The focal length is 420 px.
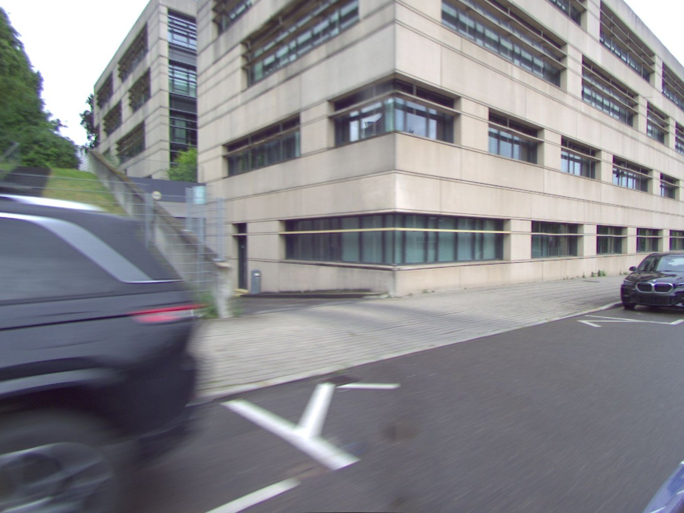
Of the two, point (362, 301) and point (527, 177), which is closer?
point (362, 301)

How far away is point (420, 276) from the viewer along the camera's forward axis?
14033mm

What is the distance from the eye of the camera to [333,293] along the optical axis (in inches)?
595

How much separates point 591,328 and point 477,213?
8.32 m

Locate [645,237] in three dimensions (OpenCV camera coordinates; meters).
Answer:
(22.34, -1.38, 30.63)

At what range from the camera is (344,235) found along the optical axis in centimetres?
1631

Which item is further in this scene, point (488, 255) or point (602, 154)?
point (602, 154)

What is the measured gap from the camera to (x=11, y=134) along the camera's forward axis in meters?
30.1

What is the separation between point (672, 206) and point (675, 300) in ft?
94.8

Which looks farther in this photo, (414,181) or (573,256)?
(573,256)

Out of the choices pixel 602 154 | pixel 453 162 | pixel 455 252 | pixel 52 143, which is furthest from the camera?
pixel 52 143

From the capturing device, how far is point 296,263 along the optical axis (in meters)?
17.8

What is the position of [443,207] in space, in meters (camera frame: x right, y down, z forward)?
(3.53, -1.66, 14.74)

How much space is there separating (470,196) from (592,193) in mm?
11606

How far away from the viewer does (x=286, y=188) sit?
18246mm

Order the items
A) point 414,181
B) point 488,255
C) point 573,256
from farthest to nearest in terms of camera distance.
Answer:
point 573,256
point 488,255
point 414,181

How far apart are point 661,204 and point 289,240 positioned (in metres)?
29.0

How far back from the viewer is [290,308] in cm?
1089

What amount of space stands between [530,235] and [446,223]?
5.15 metres

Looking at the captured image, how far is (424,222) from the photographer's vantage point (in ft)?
49.7

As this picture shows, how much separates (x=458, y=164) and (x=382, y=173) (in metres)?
3.33

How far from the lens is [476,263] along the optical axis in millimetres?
16098

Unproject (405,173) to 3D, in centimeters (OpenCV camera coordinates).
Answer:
(201, -254, 1345)
